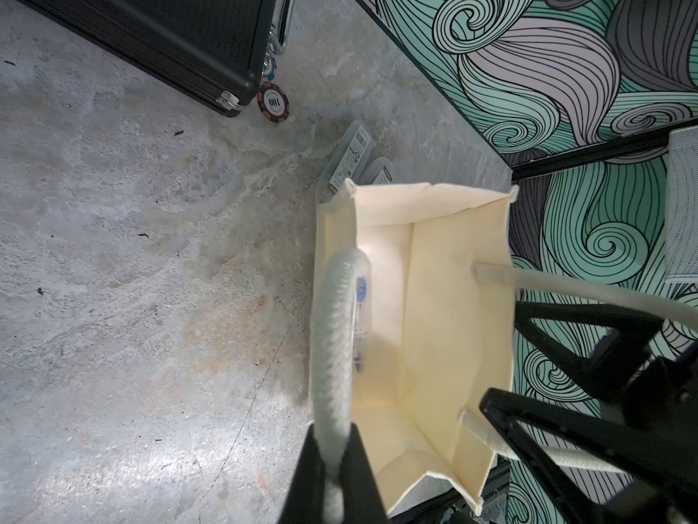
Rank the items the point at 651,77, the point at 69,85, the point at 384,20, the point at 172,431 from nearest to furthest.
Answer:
the point at 69,85 → the point at 172,431 → the point at 384,20 → the point at 651,77

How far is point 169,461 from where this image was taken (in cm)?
25.1

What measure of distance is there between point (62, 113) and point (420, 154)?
49.7cm

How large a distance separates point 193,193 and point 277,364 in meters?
0.191

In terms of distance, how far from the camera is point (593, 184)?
776 mm

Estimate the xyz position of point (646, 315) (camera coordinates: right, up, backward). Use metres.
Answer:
(0.186, -0.031, -0.194)

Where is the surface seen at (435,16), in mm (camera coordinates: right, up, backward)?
(143, 386, -508)

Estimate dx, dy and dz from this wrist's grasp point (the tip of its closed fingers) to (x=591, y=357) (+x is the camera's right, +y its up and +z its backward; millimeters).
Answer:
(178, -12, -124)

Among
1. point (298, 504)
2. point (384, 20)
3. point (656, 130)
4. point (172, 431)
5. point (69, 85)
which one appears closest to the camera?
point (298, 504)

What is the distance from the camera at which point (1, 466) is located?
18.3 cm

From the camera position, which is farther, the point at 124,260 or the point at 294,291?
the point at 294,291

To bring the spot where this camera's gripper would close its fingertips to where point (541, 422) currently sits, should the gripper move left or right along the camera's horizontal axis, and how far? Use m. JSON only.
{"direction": "right", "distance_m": 0.094}

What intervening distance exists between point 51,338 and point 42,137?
5.50 inches

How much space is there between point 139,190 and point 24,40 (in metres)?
0.115

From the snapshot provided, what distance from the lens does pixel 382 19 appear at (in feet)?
1.687

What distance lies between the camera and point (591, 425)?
0.430 feet

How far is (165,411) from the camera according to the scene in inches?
9.86

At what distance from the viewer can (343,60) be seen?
1.407 feet

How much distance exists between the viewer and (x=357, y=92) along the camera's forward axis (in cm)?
44.6

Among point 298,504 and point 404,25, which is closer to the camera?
point 298,504

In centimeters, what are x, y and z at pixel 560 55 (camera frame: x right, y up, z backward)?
(38.0, 34.8, -55.6)

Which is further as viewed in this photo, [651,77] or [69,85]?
[651,77]

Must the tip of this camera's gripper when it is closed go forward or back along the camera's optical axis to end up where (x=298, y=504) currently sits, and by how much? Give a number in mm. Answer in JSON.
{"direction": "back", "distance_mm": 32}

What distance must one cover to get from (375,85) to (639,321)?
434 millimetres

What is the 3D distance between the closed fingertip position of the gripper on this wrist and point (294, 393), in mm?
268

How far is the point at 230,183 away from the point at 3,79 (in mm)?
165

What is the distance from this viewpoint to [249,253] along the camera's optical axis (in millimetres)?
309
